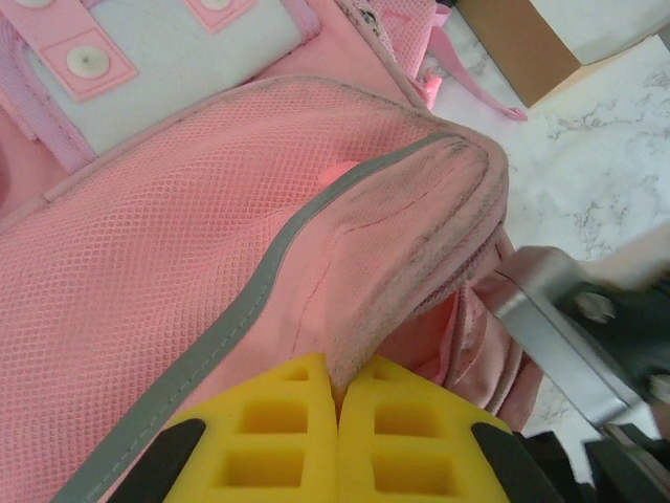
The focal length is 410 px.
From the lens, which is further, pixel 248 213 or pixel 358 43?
pixel 358 43

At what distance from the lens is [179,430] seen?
0.061 m

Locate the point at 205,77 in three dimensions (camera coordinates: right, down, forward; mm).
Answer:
(-54, -72, 171)

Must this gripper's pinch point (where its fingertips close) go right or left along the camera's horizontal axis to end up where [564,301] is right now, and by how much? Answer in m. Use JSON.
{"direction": "right", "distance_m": 0.051}

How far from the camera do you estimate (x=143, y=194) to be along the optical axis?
14.6 cm

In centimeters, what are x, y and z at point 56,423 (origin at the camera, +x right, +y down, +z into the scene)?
(-9.1, 5.7, 13.3)

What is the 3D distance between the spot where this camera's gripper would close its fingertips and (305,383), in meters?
0.020

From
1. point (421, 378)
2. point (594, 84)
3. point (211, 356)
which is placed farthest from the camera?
point (594, 84)

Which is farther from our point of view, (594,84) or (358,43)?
(594,84)

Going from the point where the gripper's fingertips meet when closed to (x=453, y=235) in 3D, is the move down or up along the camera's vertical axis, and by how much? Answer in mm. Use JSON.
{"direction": "up", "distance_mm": 33}

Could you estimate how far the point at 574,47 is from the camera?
34.1 cm

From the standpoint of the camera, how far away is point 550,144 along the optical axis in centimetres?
34.8

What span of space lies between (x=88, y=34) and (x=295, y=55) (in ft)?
0.278

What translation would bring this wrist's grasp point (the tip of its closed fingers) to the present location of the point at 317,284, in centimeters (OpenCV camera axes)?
(-0.5, -2.0, 2.2)

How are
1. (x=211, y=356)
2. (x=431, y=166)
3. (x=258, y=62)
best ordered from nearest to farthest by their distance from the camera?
(x=431, y=166) < (x=211, y=356) < (x=258, y=62)

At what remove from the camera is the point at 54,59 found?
152mm

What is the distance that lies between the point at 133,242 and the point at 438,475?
4.96 inches

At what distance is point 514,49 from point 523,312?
311 mm

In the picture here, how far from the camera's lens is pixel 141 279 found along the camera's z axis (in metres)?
0.145

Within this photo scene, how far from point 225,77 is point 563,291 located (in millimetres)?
153

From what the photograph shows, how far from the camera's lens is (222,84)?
0.173 meters

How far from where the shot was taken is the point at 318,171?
0.497ft

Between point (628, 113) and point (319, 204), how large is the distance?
1.292 ft

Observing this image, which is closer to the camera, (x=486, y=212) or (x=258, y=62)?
(x=486, y=212)

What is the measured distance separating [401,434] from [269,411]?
2.4cm

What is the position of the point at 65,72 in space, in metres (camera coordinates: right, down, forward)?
(-0.102, -0.067, 0.154)

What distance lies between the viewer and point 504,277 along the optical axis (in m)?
0.104
